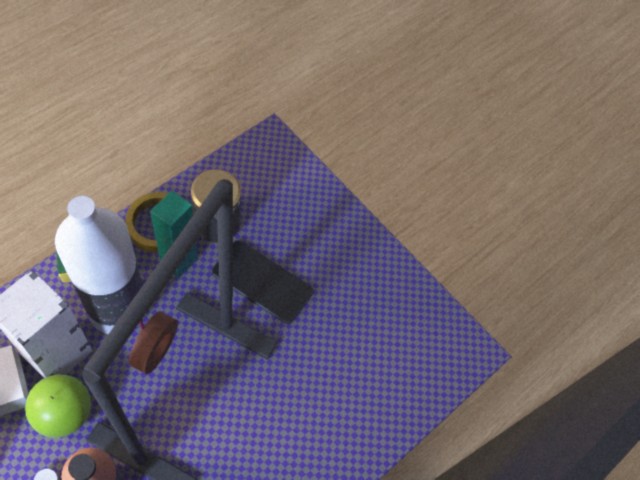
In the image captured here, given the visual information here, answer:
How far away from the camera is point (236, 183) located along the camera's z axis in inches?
44.40

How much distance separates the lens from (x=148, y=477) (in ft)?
3.36

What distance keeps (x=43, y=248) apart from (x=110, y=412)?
134.6cm

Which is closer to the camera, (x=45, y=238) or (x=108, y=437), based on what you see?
(x=108, y=437)

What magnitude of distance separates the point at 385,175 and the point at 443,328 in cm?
108.5

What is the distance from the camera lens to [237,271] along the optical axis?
117.4 centimetres

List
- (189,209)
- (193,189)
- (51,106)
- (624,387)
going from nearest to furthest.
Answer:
(624,387)
(189,209)
(193,189)
(51,106)

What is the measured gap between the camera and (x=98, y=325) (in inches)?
43.04

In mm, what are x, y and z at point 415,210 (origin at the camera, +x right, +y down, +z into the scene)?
(275, -85, 2168)

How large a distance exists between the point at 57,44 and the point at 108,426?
5.227 feet

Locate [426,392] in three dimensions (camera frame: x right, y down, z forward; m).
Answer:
(0.160, 0.229, 1.127)

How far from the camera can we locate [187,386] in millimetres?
1094

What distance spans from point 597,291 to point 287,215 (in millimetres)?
1221

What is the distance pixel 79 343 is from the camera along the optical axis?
1.05 m

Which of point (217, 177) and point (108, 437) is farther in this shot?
point (217, 177)

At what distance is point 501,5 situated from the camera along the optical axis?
8.430 feet

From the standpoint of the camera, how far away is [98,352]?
2.204 ft
